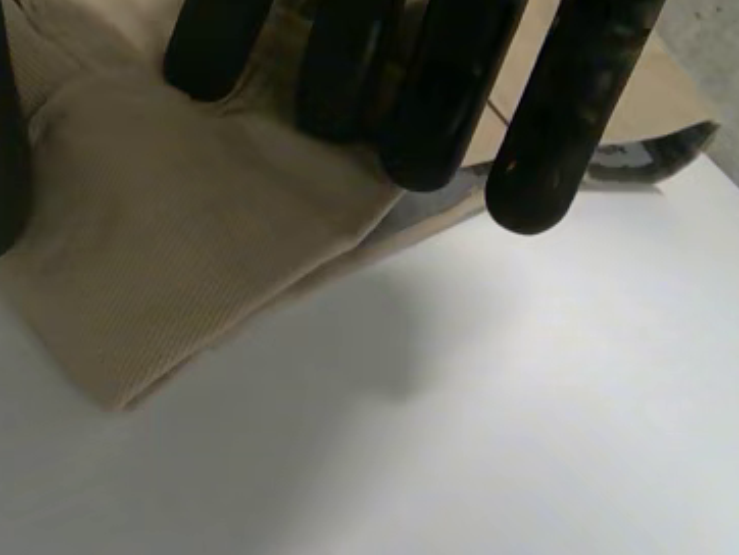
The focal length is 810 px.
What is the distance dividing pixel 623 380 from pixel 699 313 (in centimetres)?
8.9

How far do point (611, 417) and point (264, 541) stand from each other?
0.510 feet

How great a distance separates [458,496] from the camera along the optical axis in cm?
25.5

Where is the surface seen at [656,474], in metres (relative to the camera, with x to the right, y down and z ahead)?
(0.103, 0.072, 0.311)

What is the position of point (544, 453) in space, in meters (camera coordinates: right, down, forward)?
(0.058, 0.060, 0.285)

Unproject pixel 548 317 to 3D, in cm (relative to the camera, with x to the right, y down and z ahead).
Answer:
(7.0, 1.5, 33.1)

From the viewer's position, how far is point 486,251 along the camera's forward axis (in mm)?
336

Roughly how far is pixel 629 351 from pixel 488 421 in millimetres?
97

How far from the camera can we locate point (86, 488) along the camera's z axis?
199 millimetres

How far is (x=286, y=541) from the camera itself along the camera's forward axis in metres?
0.218

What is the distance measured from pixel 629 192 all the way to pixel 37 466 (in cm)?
33.8

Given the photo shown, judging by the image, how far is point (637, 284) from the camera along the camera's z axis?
38.5 cm

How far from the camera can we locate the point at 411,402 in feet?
0.878

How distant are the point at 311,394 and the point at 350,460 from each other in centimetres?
2.3

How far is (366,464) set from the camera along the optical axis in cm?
24.5

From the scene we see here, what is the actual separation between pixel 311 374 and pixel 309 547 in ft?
0.183

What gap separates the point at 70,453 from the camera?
201mm

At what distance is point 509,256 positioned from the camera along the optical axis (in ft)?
1.127
